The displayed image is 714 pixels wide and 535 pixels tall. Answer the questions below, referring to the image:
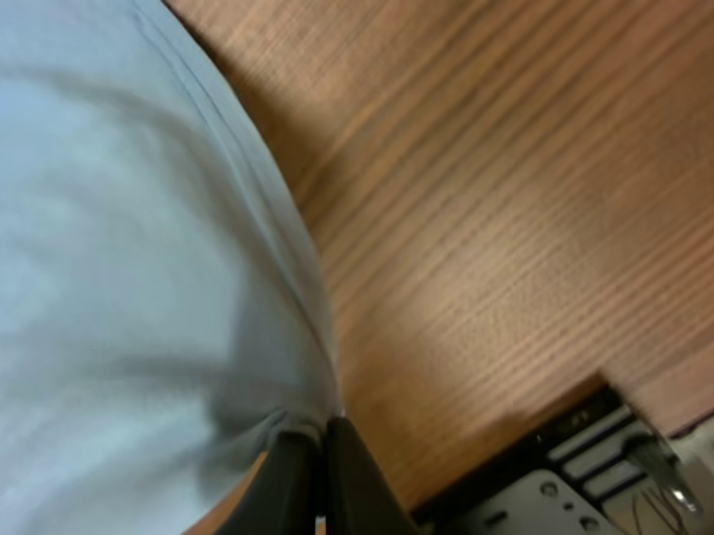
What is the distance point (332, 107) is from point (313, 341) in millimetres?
117

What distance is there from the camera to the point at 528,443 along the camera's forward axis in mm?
293

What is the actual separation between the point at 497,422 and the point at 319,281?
13.9 centimetres

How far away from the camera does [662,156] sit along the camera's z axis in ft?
0.753

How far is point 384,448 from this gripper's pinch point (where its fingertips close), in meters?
0.218

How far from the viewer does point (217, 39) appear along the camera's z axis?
0.202 metres

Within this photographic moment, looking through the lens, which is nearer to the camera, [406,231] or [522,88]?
[522,88]

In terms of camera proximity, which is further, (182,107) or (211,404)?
(211,404)

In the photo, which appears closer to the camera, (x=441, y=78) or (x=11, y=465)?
(x=441, y=78)

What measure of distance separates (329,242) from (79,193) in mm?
123

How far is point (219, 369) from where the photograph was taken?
9.71 inches

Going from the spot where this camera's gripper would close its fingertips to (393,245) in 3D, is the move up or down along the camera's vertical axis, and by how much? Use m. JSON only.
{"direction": "up", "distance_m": 0.045}

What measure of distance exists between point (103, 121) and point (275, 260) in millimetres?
101

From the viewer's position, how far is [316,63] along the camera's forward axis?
0.207 m

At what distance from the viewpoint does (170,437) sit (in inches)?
10.03

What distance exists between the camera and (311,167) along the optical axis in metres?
0.226

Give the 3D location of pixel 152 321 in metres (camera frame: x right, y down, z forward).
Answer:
(-0.106, 0.028, 0.242)

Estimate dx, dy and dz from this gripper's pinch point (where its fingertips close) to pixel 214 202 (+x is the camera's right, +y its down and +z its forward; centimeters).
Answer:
(-5.9, -6.5, 12.7)

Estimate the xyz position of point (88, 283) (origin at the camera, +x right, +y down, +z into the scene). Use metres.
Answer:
(-0.138, 0.008, 0.236)

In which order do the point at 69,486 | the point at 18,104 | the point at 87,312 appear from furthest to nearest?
1. the point at 69,486
2. the point at 87,312
3. the point at 18,104

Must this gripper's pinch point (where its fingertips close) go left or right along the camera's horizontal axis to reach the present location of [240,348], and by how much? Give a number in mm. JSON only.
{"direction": "left", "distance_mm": 52}

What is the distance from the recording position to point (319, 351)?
0.257 metres

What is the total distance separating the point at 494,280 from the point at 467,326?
0.096ft

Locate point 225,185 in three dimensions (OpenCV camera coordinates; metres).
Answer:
(-0.061, -0.038, 0.220)

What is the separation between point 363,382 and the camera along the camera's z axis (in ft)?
0.906

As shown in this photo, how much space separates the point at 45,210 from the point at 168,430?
131 millimetres

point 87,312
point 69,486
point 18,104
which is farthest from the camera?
point 69,486
